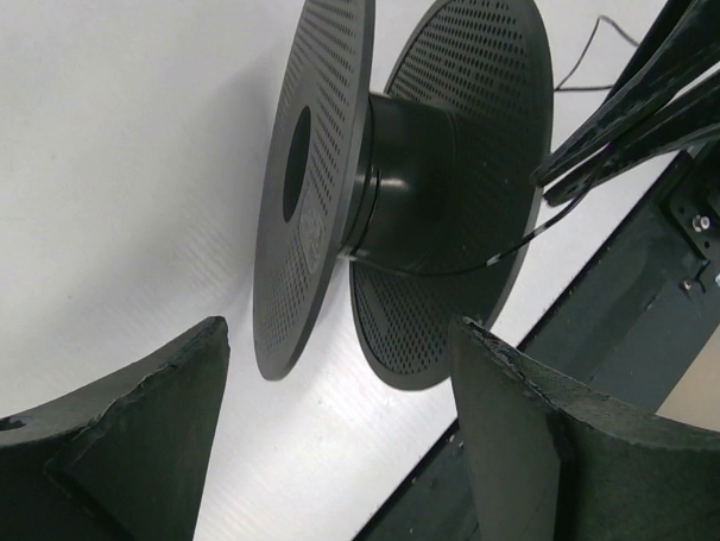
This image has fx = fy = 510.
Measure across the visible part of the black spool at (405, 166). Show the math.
True span: about 18.3 cm
Edges: (382, 379), (422, 20)
Span in the image = sqrt((422 - 382)^2 + (379 - 20)^2) = 361 px
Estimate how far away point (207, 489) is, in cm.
32.0
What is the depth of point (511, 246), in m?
0.174
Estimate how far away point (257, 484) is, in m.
0.329
